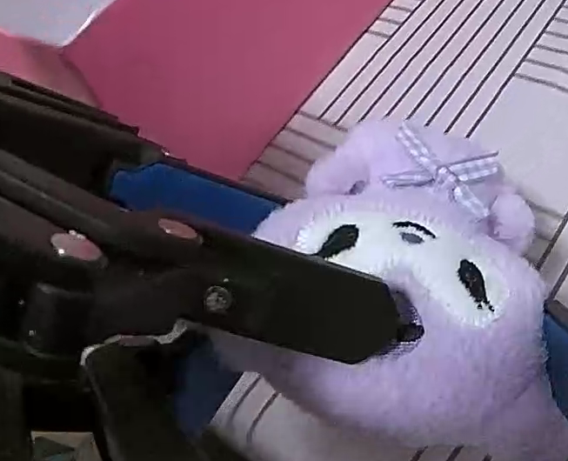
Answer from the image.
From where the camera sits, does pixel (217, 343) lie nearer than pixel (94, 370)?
no

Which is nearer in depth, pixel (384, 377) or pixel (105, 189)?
pixel (384, 377)

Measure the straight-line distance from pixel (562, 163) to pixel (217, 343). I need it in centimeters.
~16.5 centimetres

